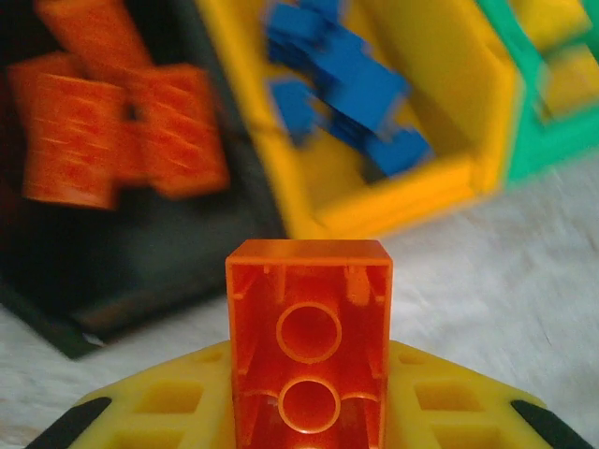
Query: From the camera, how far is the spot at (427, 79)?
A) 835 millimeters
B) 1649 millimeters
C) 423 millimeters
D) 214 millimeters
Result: D)
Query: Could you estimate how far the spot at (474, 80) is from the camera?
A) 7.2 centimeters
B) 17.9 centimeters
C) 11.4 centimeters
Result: B)
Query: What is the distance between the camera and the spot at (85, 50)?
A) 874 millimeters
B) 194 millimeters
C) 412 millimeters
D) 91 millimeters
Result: B)
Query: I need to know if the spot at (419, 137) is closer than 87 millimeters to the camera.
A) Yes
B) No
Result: B)
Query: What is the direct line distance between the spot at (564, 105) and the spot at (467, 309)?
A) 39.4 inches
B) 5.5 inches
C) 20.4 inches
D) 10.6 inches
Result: B)
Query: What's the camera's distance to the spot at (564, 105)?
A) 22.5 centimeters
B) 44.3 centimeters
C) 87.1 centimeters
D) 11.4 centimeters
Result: A)
